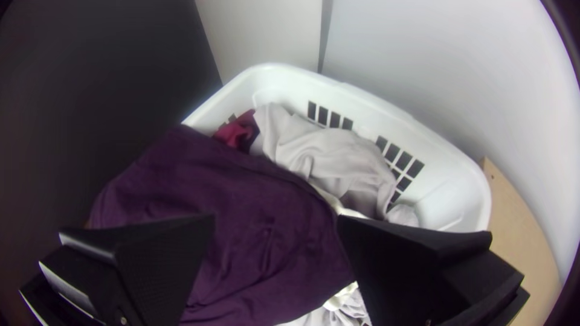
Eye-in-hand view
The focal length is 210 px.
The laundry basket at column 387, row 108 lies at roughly 23.9 centimeters from the camera.
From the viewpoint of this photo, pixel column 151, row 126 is 80.5 centimeters away.
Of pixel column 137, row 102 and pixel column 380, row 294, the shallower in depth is pixel column 380, row 294.
